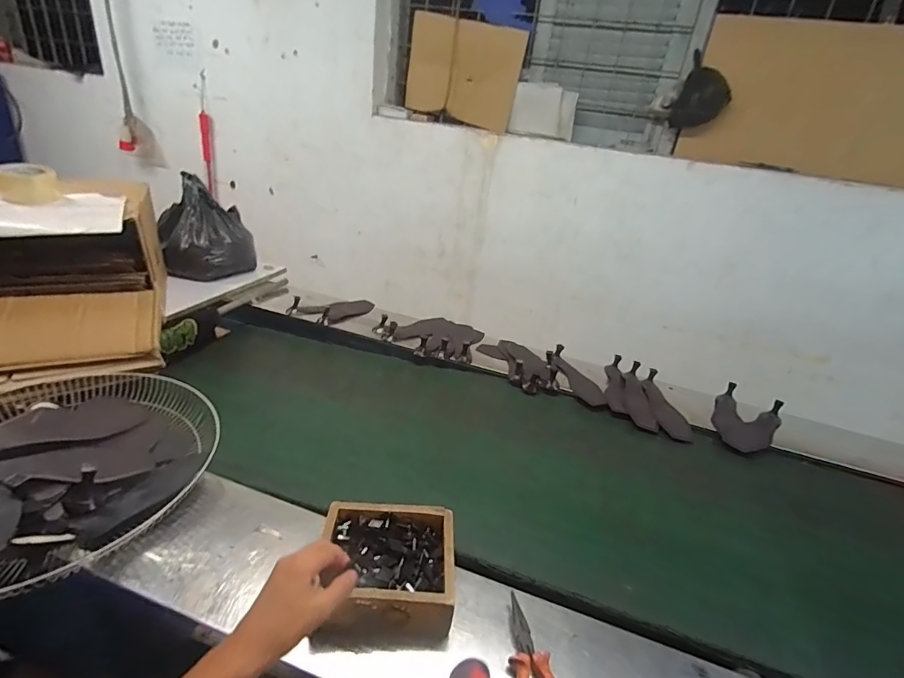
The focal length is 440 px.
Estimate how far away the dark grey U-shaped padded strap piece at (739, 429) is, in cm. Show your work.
Edge pixels: (714, 399), (780, 425)
Real size ≈ 17.5 cm
Size in pixels = √((780 − 714)² + (425 − 399)²) = 71 px
Distance from the camera = focal length × real size ÷ size in pixels = 440 × 17.5 ÷ 71 = 108.5 cm
